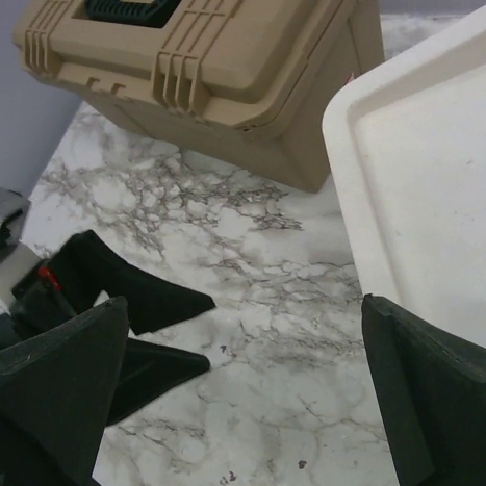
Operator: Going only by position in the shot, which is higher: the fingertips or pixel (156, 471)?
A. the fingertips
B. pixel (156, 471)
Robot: A
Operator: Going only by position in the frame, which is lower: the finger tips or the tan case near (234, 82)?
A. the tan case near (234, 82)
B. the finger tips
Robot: B
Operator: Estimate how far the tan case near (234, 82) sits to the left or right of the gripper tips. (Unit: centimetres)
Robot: 1.5 centimetres to the left
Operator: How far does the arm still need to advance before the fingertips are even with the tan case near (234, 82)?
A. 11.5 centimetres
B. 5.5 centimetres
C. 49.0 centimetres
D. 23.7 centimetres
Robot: D
